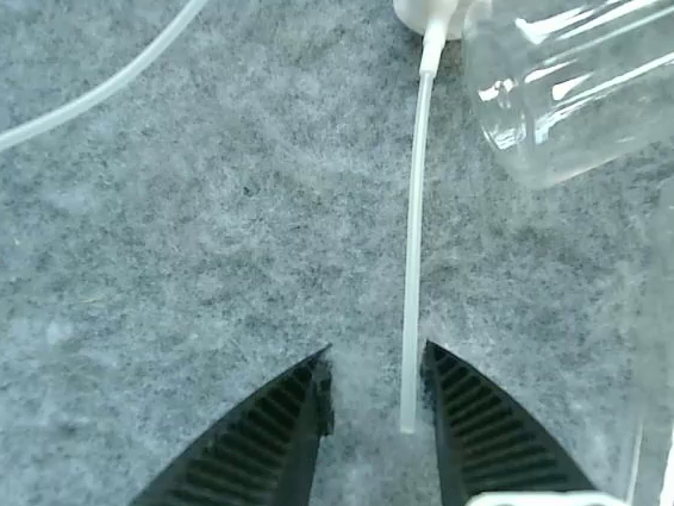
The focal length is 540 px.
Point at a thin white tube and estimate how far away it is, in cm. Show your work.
Location: (410, 354)
Edge pixels: (406, 432), (424, 72)
Size in the image = sqrt((424 - 406)**2 + (432 - 72)**2) = 360 px
Actual size ~ 9.1 cm
Depth = focal length * actual size / size in the image = 540 * 9.1 / 360 = 13.7 cm
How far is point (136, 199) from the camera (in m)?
0.141
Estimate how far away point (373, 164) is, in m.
0.137
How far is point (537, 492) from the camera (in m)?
0.083
